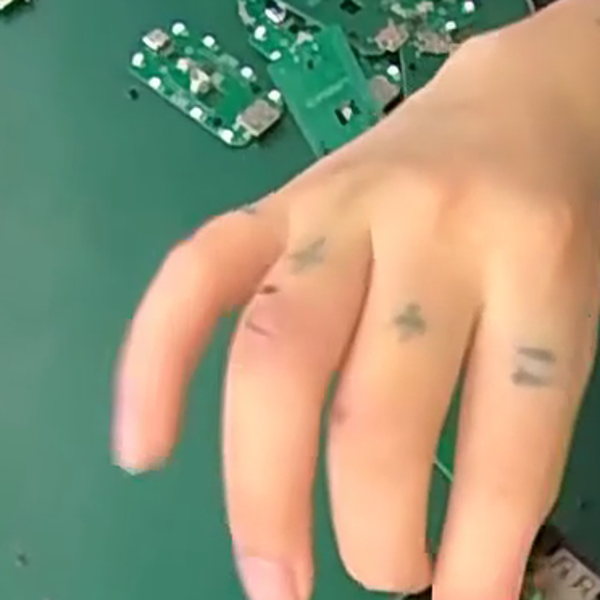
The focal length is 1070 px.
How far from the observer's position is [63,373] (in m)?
0.36

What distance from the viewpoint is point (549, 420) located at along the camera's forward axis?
0.20m

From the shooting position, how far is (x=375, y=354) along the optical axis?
189mm

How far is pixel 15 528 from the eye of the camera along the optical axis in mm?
344

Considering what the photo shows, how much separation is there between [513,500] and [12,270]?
0.23 meters

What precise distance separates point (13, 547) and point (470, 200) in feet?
0.67

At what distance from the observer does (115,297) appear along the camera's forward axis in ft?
1.22

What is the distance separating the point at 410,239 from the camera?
200mm

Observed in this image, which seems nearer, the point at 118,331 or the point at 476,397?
the point at 476,397

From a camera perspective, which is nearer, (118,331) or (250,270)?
(250,270)

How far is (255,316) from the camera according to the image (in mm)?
187

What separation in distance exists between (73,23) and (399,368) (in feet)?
0.96

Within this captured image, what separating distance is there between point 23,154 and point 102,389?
0.10 m

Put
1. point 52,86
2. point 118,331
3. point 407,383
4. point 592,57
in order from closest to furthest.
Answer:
point 407,383
point 592,57
point 118,331
point 52,86

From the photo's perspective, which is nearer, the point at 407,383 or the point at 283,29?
the point at 407,383

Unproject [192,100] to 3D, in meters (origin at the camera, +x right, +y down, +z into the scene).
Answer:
(-0.040, -0.076, 0.409)

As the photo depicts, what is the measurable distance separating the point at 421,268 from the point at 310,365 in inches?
1.12

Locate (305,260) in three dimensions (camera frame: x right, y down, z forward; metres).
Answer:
(0.001, -0.007, 0.199)

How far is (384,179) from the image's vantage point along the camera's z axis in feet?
0.70

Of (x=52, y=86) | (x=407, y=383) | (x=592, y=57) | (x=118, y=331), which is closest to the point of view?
(x=407, y=383)

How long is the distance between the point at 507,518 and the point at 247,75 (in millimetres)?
257

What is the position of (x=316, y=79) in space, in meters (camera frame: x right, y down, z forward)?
(0.007, -0.084, 0.402)

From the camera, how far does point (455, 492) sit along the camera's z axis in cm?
20.0
